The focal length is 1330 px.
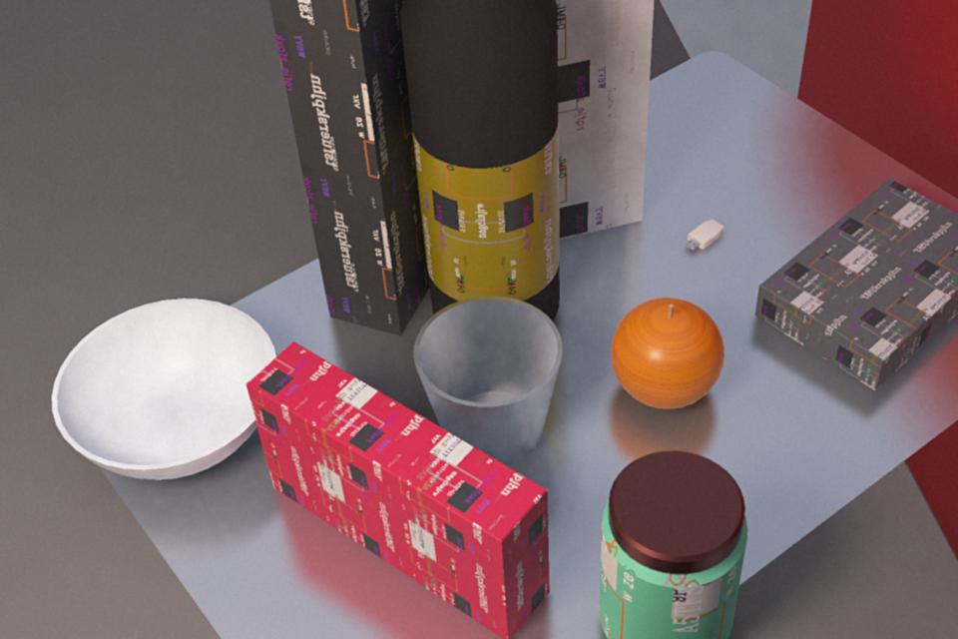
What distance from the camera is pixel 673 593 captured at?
0.65 m

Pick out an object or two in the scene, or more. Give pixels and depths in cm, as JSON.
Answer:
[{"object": "cup", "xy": [490, 369], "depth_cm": 84.0}, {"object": "bowl", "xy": [162, 388], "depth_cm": 86.5}]

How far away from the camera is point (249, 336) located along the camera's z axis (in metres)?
0.85

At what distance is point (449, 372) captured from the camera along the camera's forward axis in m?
0.83

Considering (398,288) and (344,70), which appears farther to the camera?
(398,288)

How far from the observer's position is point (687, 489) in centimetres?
66.2

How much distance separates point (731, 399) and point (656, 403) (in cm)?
5.8

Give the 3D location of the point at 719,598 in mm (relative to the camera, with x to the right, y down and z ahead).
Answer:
(121, 140, 666)

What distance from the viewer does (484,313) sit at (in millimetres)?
814

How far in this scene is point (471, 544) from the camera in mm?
683

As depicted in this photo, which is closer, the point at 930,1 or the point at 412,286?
the point at 412,286

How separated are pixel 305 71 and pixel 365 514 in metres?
0.25

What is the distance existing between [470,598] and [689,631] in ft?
0.40

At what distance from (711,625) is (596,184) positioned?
34.8 centimetres

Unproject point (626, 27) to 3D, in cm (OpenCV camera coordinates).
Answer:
(9.2, -18.3, 83.3)

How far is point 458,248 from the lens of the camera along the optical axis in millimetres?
822

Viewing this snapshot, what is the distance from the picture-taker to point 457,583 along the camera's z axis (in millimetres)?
725

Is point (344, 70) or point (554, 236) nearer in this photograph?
point (344, 70)
